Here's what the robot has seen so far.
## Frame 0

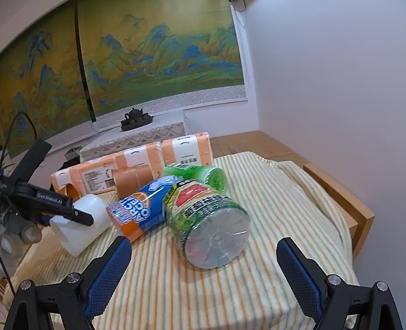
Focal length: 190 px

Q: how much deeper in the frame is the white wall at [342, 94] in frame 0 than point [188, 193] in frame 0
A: Just about 43.7cm.
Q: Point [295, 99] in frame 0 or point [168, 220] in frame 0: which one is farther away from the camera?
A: I think point [295, 99] in frame 0.
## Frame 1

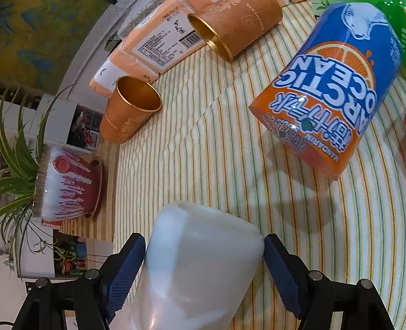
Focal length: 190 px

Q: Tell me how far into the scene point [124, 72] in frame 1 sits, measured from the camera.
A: Roughly 26.6cm from the viewpoint.
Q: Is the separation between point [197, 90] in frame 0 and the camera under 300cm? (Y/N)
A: Y
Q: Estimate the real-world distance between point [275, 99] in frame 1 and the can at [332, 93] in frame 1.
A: 2.8cm or so.
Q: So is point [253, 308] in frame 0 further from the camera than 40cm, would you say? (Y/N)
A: N
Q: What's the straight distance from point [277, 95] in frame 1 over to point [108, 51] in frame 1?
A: Around 202.7cm.
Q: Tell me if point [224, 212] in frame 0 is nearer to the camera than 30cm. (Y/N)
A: Y
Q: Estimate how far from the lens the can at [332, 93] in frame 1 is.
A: Approximately 6.9cm.
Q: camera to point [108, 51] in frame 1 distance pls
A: Roughly 148.4cm.
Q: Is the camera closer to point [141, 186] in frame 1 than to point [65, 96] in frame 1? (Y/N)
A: Y
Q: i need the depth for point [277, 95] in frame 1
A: Estimated at 8.3cm.
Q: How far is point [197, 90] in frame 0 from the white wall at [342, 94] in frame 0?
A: 127.9cm
